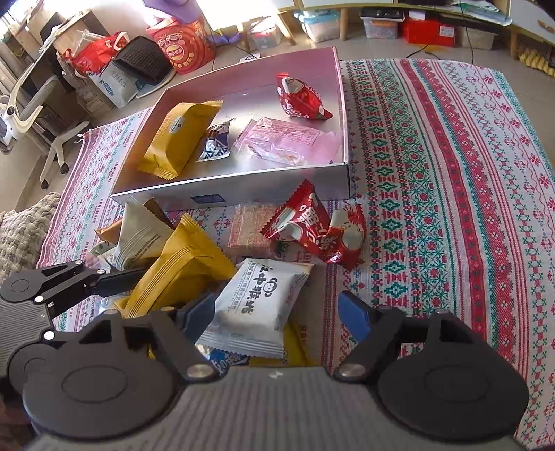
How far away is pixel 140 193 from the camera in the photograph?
0.228m

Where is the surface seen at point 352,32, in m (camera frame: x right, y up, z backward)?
(0.345, 0.905, -0.844)

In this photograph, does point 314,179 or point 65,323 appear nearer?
point 314,179

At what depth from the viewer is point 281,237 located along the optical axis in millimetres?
188

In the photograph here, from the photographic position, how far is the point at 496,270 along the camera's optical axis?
14.3 cm

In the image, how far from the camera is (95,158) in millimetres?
393

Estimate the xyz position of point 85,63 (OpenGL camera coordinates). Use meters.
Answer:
(-1.068, 0.970, -0.900)

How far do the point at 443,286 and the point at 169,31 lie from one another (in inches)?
54.06

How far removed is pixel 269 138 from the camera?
0.720ft

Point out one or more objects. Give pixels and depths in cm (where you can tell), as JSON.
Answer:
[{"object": "woven patterned cloth", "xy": [451, 173], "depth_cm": 18.7}, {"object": "white office chair", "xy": [31, 115]}]

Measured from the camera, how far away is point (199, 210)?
0.819ft

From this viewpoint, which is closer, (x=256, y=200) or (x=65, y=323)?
(x=256, y=200)

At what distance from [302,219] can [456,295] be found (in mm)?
127

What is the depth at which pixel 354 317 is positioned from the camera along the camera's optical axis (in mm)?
105

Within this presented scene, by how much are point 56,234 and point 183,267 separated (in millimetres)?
367

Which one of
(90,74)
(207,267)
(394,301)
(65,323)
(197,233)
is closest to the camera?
(394,301)

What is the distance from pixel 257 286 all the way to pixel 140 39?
1.615 m

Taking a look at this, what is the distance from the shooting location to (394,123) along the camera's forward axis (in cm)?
22.6
